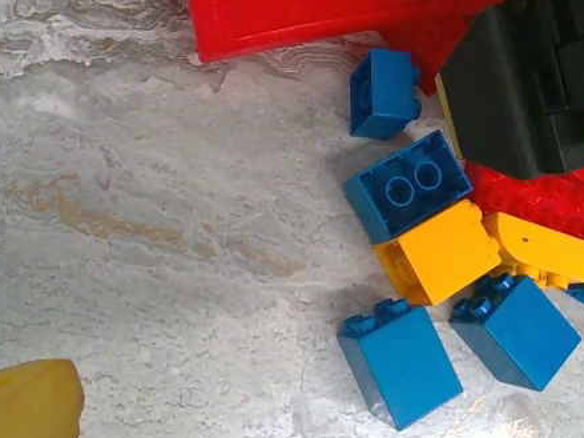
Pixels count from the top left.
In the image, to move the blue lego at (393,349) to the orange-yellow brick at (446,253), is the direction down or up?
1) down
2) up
2
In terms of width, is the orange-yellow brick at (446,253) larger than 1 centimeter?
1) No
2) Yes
2
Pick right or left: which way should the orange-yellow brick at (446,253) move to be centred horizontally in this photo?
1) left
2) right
1
